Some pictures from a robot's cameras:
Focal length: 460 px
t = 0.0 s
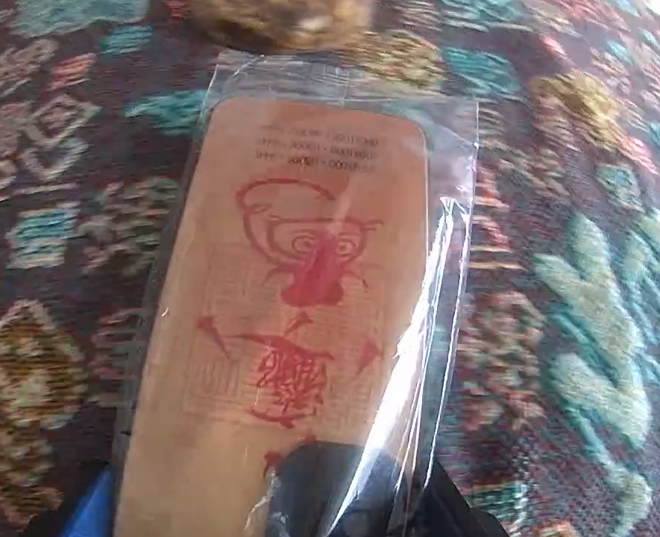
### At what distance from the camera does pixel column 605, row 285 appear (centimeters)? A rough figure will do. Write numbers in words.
Fifteen centimetres.

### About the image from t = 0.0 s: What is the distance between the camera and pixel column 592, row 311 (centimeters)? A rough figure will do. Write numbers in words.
Fourteen centimetres.

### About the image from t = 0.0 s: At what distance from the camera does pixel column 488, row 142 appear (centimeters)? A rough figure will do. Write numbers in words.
Seventeen centimetres.

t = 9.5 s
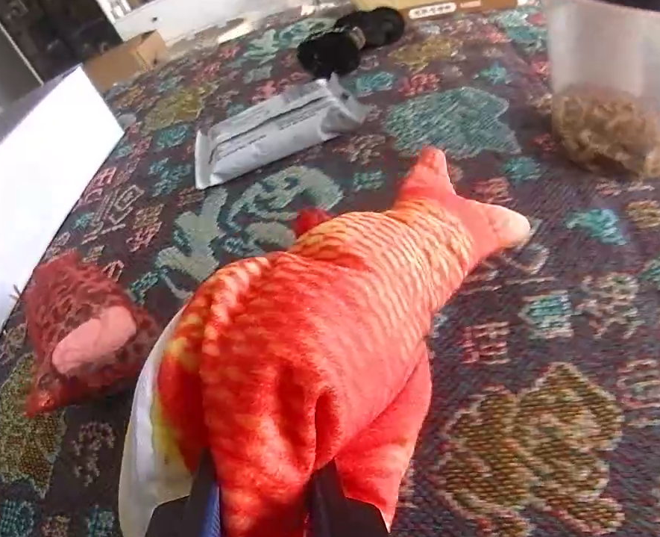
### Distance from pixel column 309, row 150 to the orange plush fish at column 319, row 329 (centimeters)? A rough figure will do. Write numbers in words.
Twenty-three centimetres.

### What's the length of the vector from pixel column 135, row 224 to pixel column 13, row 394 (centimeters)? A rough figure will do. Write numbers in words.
Fifteen centimetres.

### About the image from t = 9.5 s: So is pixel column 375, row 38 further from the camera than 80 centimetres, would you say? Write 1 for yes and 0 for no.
0

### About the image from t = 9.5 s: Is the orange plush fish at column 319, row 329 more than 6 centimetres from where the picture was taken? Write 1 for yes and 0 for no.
1

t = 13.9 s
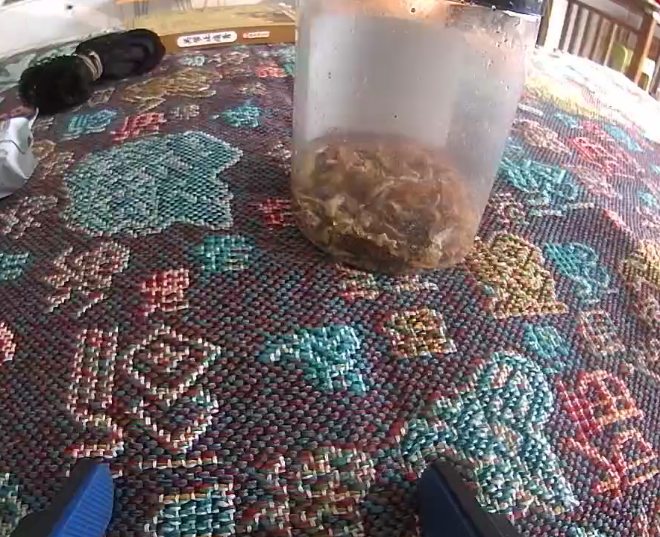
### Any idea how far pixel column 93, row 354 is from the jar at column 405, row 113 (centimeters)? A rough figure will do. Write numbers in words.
Twelve centimetres.

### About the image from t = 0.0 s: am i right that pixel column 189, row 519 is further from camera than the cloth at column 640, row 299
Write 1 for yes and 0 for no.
0

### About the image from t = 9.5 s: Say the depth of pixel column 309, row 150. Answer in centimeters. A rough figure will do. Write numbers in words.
Thirty-two centimetres.

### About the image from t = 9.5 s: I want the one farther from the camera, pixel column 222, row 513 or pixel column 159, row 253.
Pixel column 159, row 253.

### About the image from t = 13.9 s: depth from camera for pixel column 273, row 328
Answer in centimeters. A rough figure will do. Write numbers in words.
Fifteen centimetres.

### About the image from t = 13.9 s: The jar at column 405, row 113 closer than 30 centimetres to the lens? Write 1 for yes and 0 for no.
1

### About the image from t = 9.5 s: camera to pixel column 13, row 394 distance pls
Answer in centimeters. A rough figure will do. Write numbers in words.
Twenty-four centimetres.

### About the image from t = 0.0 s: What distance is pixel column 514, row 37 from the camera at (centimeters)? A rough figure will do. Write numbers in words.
Twenty-one centimetres.

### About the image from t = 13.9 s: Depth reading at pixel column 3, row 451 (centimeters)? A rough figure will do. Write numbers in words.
Ten centimetres.

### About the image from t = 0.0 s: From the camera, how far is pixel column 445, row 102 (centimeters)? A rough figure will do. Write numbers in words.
Eighteen centimetres.

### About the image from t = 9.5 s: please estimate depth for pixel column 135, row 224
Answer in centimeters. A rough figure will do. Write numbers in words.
Thirty-two centimetres.

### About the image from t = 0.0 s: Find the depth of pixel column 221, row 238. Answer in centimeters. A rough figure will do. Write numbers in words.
Ten centimetres.

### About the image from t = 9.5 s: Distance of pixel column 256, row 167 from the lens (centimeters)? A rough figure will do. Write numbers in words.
Thirty-two centimetres.

